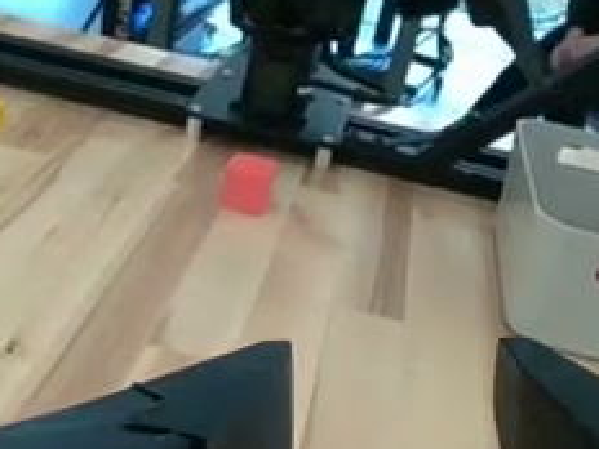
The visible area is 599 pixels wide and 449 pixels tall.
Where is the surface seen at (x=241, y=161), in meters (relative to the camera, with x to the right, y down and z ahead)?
(-0.041, -0.044, 0.596)

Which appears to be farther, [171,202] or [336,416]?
[171,202]

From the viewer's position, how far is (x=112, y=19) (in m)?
2.619

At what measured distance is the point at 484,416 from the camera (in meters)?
0.436

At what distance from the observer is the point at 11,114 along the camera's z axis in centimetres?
65.9

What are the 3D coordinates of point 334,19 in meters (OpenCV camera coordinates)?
(0.028, -0.160, 0.655)

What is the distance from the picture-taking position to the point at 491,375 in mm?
471

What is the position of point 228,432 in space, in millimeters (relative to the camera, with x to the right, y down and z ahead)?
(-6, 19, 75)

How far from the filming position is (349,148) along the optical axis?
0.695m

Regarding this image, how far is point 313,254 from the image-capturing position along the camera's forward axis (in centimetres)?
55.4

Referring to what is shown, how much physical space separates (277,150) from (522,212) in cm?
24.2

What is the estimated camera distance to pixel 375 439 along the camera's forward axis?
0.403 metres

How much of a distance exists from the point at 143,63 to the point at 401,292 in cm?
42.3

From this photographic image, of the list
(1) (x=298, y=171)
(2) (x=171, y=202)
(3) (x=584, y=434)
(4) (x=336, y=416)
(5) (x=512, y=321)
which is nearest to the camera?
(3) (x=584, y=434)

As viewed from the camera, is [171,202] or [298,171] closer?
[171,202]

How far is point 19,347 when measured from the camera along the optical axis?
0.413 meters

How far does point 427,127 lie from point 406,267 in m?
0.219

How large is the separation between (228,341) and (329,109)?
32.2 cm

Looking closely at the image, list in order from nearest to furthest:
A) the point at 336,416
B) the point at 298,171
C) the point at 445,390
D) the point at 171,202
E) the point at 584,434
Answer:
the point at 584,434, the point at 336,416, the point at 445,390, the point at 171,202, the point at 298,171

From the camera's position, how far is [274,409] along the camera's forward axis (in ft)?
0.297

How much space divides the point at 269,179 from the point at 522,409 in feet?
1.638

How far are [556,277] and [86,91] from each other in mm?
421
